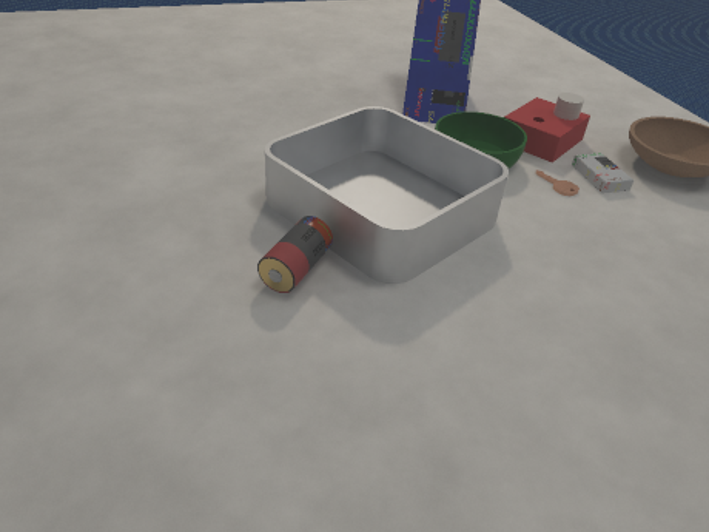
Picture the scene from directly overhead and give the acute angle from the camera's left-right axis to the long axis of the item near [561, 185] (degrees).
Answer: 55 deg.
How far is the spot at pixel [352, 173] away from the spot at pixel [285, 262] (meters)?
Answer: 0.185 m.
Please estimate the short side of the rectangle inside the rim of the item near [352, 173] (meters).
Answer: 0.146 m.
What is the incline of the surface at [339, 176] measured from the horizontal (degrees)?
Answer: 0 deg.
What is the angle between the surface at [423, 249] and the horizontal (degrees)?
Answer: 90 deg.
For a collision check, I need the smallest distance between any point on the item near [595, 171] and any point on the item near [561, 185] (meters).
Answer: 0.020 m.
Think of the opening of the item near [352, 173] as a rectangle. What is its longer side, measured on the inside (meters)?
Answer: 0.164 m.
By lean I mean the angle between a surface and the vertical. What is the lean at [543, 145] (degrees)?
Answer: 0 deg.
